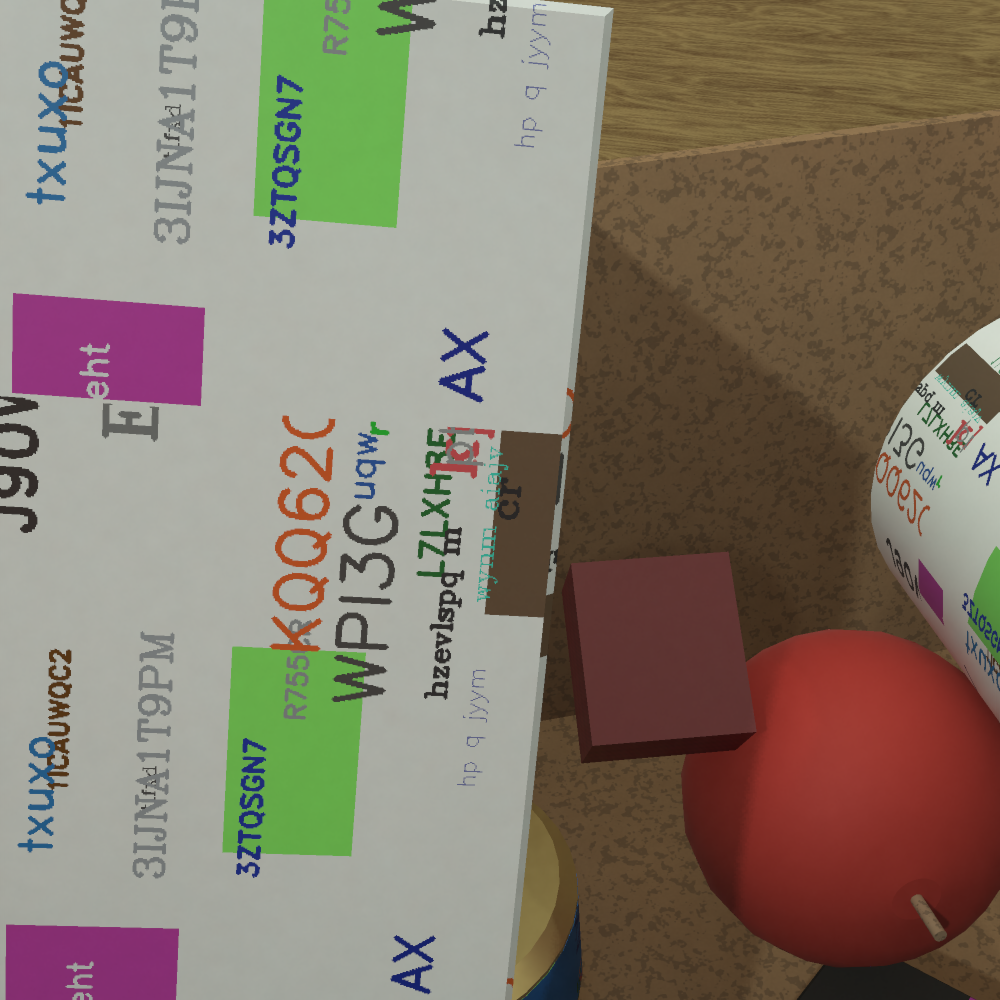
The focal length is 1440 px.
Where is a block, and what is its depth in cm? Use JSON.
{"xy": [656, 657], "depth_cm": 27.4}
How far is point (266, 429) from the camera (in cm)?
12.3
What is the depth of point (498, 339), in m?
0.12
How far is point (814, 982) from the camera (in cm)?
30.8
